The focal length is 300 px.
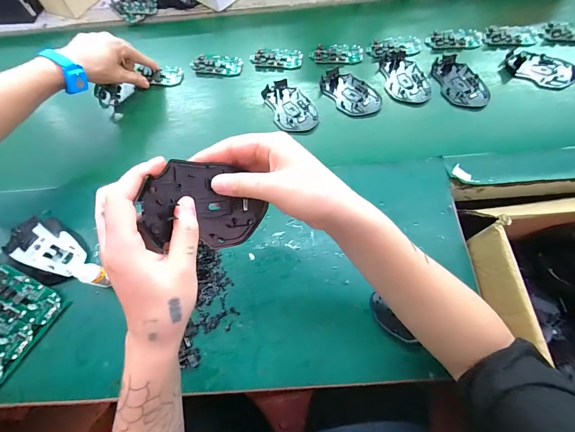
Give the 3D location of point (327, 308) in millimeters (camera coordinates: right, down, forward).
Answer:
(52, 120, 388)

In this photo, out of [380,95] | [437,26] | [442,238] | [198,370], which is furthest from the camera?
[437,26]

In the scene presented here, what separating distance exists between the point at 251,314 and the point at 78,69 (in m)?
0.43

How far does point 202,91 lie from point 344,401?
58.4 cm

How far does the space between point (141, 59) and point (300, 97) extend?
11.76 inches

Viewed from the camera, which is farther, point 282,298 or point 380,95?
point 380,95

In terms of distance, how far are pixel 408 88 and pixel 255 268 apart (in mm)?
406

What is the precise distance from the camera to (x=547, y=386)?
248 millimetres

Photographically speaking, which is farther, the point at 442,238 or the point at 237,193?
the point at 442,238

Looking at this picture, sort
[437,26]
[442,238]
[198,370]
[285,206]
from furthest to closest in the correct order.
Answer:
[437,26] > [442,238] > [198,370] > [285,206]

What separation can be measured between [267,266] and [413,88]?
401mm

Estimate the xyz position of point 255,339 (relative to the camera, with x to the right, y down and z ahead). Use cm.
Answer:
(-4.1, 15.9, 38.2)

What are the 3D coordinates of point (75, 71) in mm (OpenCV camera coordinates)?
(-310, -211, 437)

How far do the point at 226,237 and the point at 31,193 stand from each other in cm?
38.2

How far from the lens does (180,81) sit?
56.7 cm

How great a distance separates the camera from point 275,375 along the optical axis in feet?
1.21

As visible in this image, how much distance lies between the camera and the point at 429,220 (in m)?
0.43

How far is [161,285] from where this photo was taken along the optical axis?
0.719 ft

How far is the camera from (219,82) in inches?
22.09

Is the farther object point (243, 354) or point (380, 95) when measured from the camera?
point (380, 95)

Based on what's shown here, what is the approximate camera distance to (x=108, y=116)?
1.771ft

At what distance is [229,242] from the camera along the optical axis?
0.28 m

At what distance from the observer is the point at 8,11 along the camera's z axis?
2.090 feet
